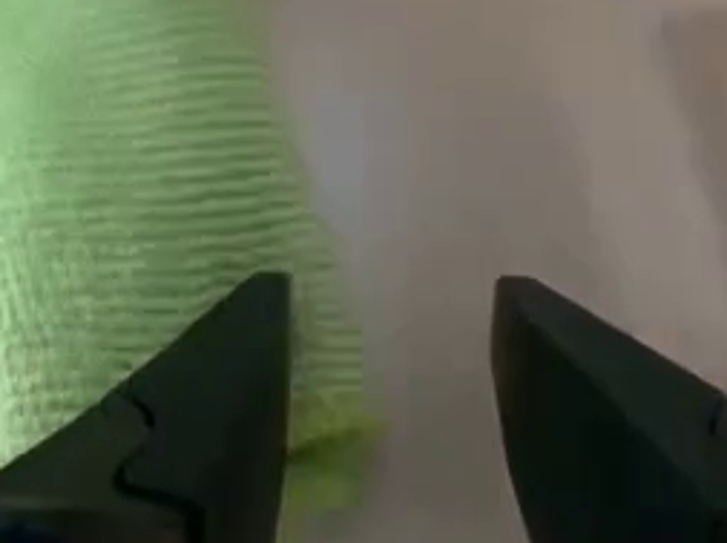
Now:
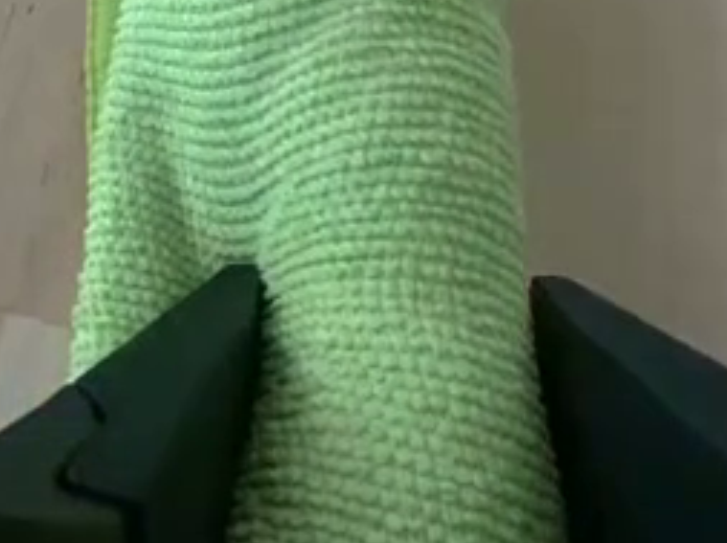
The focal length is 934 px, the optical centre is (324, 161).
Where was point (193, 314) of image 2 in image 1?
on the gripper
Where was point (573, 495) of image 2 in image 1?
on the gripper
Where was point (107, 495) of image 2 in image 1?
on the gripper
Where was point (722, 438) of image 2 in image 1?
on the gripper
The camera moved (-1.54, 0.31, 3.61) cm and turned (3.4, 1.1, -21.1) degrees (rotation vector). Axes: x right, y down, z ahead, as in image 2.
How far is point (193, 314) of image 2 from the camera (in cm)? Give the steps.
Same point in image 1: it moves with the camera, so can't triangulate
Depth by eye: about 9.1 cm
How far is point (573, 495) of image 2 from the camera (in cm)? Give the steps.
Same point in image 1: it moves with the camera, so can't triangulate
Depth by eye: about 9.1 cm
